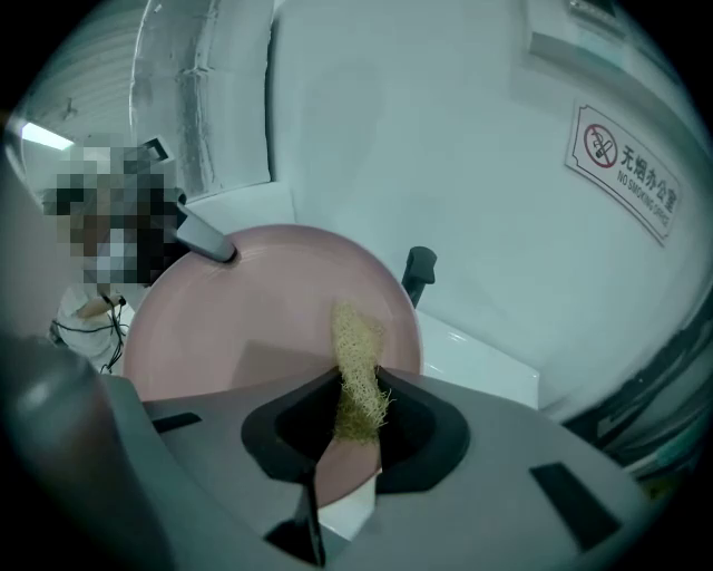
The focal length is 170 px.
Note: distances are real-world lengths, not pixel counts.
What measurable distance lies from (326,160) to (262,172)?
0.226 meters

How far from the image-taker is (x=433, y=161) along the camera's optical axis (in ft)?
0.750

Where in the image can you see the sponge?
(358, 363)

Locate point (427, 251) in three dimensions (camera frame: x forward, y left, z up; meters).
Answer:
(0.240, -0.105, 0.051)

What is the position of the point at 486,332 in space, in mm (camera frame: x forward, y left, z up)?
(303, -276, -102)

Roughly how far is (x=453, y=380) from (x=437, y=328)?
0.115m

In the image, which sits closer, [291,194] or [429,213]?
[429,213]

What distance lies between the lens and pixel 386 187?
0.989 ft

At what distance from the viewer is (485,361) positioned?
27.9 centimetres

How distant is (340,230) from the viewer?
421 millimetres

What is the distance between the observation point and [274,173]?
443 mm

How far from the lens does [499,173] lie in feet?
0.586

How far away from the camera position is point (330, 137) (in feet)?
0.981

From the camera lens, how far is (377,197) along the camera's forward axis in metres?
0.323

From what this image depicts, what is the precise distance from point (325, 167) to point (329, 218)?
126mm

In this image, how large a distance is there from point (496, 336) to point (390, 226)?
1.070 feet

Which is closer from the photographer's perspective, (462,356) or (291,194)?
(462,356)
